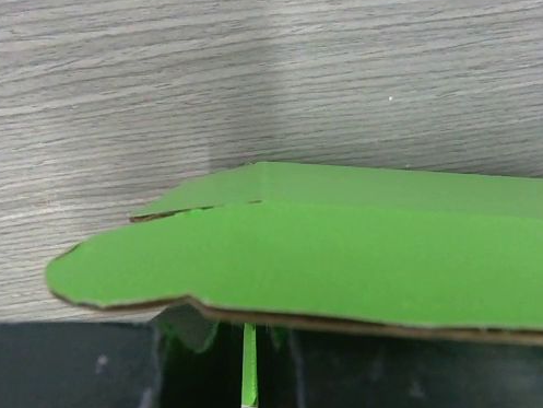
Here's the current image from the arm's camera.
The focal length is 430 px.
Seen from the camera, of the surface at 530,115 and the surface at 36,79 the further one is the surface at 530,115.
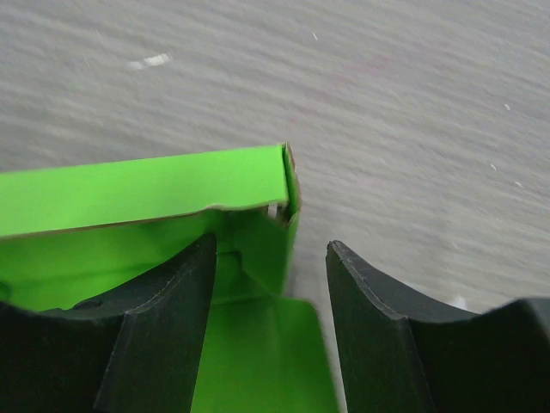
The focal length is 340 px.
Seen from the camera, of the surface at 120,175 and the surface at 416,57 the further one is the surface at 416,57.
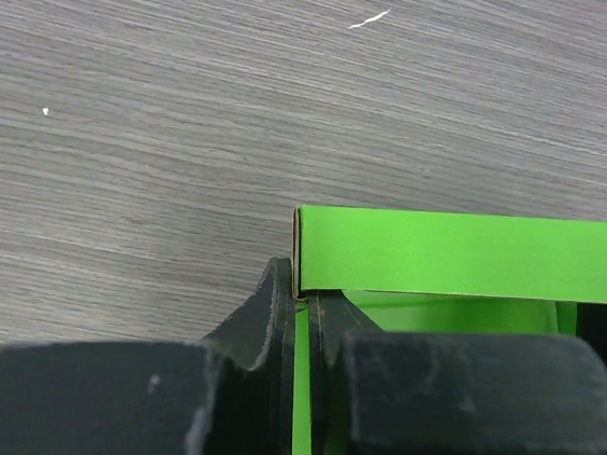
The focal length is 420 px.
Seen from the camera, of the surface at 314,121 and the surface at 431,235 the further one is the surface at 314,121.
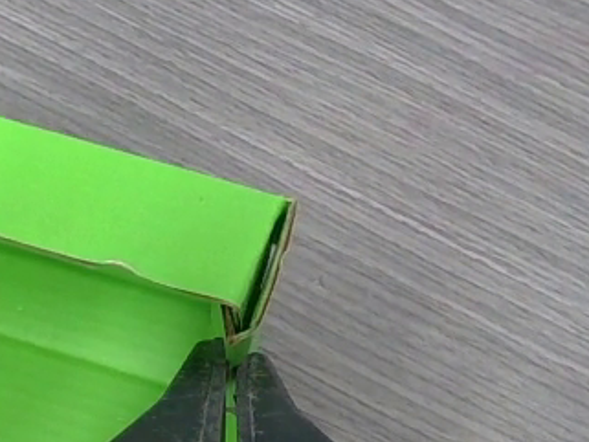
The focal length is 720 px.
Seen from the camera, of the surface at 134,441 and the surface at 547,422 the further one is the surface at 547,422.
